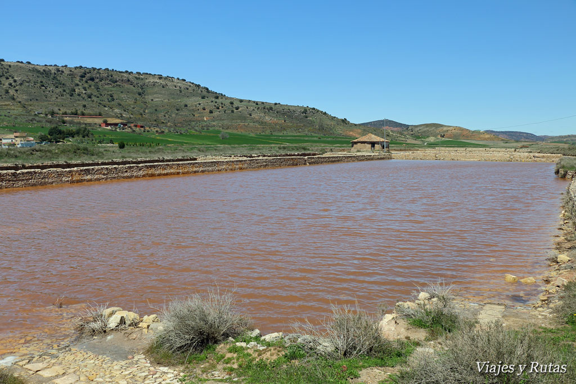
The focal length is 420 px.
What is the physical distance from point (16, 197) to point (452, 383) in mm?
20496

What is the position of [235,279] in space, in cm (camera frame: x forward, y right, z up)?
(773, -97, -162)

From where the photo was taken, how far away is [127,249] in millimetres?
9812

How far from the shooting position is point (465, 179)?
1173 inches

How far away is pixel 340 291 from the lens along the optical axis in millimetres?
7121

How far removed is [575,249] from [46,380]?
9557 millimetres

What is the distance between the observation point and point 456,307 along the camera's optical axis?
567 cm

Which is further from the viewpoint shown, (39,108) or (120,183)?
(39,108)

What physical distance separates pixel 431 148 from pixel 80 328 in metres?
73.6

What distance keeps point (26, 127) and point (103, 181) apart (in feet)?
115

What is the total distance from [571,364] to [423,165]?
4677 centimetres

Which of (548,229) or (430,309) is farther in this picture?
(548,229)

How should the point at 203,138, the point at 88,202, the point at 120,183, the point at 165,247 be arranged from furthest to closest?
1. the point at 203,138
2. the point at 120,183
3. the point at 88,202
4. the point at 165,247

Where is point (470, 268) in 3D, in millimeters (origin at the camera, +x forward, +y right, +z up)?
(8320, 3625, -1519)

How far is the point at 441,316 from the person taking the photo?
5.33 meters

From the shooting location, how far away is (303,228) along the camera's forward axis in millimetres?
12281

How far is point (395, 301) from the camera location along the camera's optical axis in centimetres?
670

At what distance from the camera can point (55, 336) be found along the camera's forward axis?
5418 millimetres

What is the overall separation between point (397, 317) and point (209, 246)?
5628 millimetres

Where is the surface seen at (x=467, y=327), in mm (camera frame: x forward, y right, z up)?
(4273, 1827, -1383)

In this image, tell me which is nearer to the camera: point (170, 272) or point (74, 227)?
point (170, 272)

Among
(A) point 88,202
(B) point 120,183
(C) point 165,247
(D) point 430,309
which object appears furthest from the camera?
(B) point 120,183

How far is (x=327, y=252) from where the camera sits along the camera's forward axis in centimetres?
953
